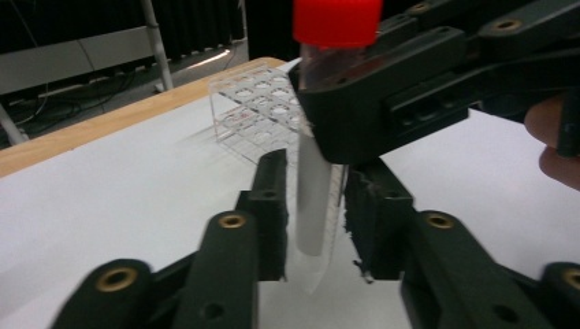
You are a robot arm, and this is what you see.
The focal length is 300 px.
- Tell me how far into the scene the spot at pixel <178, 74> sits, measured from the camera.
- Seen from the camera, the spot at pixel <178, 74> lies at a depth of 2.00 m.
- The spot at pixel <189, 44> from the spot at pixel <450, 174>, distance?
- The segment joining the spot at pixel <189, 44> and the spot at pixel <450, 174> has a length of 2.29 m.
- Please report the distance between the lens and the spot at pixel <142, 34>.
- In this image, the depth of the spot at pixel <142, 34> is roughly 1.55 m.
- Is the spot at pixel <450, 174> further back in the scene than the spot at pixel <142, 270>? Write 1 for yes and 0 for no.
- 1
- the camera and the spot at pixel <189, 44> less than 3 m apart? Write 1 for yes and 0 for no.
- 1
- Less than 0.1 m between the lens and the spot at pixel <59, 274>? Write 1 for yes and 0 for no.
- 0
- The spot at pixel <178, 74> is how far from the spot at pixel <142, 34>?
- The segment joining the spot at pixel <142, 34> and the spot at pixel <178, 74> has a length of 0.46 m.
